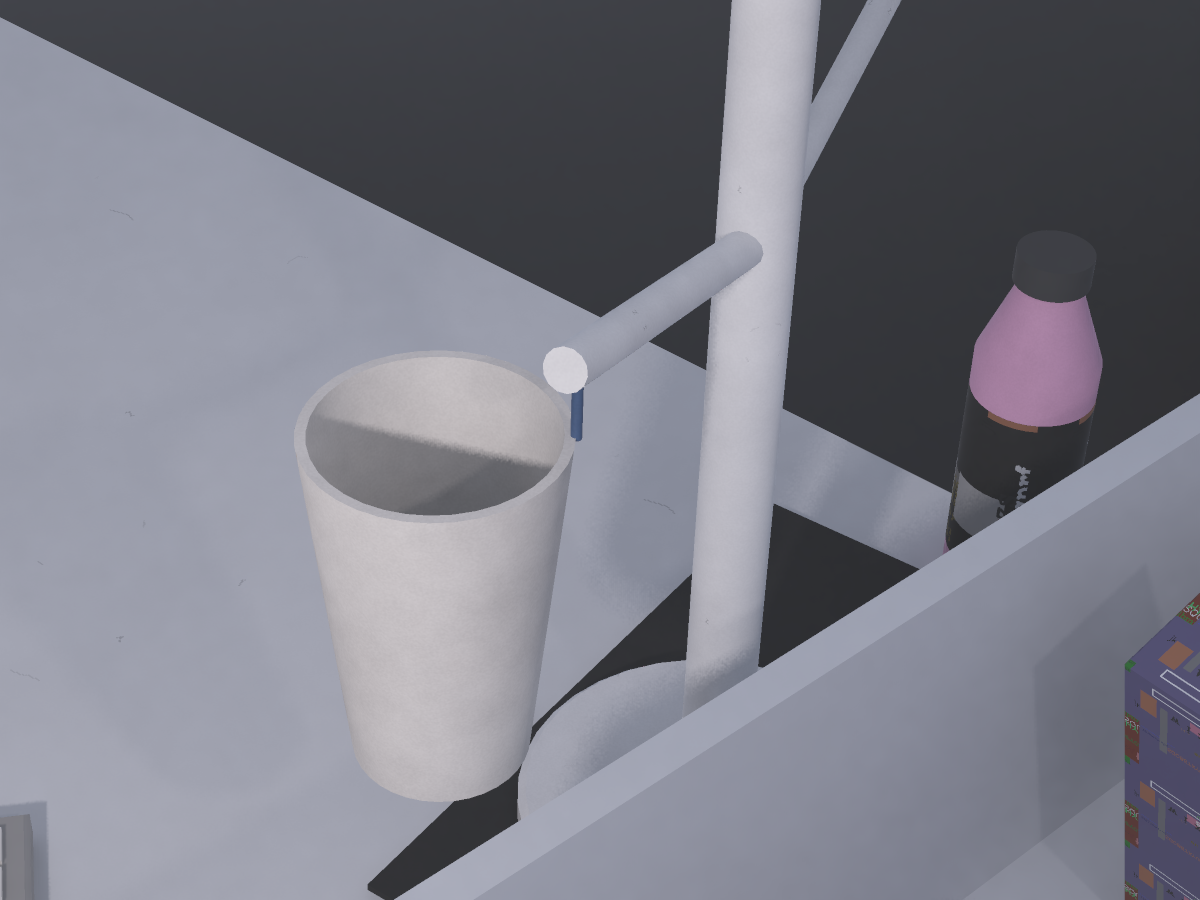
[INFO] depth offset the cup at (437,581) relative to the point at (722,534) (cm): -17.6
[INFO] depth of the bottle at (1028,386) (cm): 91.4
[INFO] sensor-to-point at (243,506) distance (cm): 102.5
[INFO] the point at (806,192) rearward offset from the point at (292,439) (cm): 149.6
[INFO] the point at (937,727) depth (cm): 77.2
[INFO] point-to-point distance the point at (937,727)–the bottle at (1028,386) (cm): 19.0
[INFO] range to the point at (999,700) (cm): 79.4
